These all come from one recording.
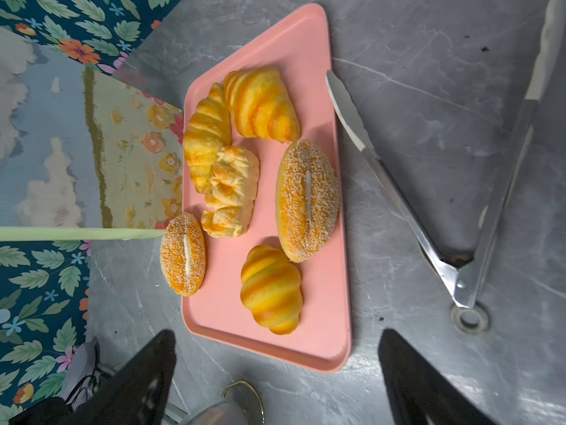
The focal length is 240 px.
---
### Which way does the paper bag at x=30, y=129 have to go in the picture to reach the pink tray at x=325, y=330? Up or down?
down

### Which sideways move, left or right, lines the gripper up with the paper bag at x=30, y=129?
left

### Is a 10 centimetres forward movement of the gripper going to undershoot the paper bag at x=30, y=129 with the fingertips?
yes

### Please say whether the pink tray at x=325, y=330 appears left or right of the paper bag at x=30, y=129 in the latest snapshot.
right

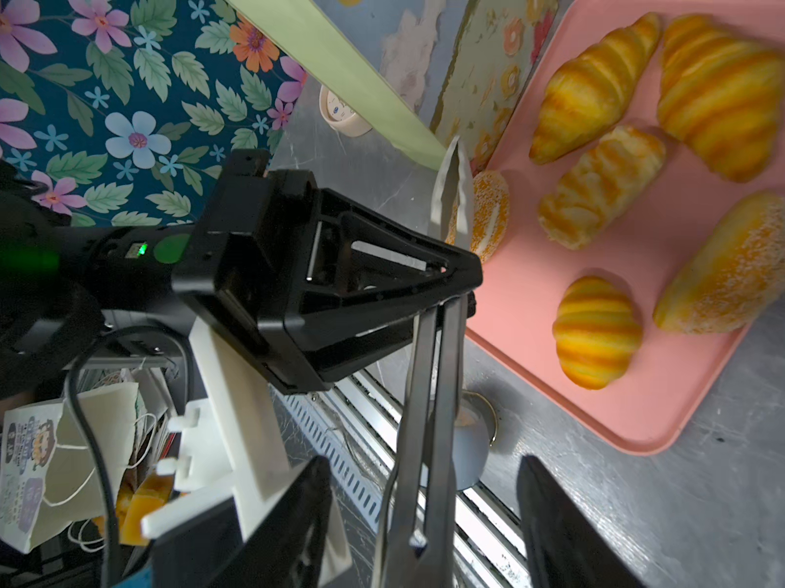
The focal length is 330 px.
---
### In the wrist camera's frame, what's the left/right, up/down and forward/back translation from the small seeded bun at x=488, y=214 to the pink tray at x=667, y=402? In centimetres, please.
13.5 right, 16.0 down, 6.5 back

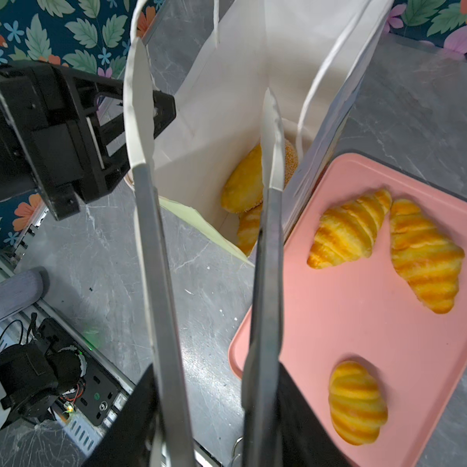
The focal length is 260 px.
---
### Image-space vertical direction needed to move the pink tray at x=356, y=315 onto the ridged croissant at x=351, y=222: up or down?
up

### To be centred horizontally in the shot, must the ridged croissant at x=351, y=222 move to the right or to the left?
left

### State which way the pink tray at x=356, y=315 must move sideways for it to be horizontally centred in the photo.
left

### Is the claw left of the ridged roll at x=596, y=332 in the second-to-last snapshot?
yes

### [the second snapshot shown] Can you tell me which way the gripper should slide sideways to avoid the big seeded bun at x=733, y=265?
left

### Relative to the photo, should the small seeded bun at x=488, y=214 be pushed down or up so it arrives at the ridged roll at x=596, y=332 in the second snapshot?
down

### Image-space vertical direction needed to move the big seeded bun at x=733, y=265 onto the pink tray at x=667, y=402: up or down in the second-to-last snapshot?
down

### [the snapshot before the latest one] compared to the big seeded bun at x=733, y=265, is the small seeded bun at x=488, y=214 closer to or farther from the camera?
farther

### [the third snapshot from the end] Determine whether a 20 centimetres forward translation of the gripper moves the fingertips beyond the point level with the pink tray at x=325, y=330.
yes

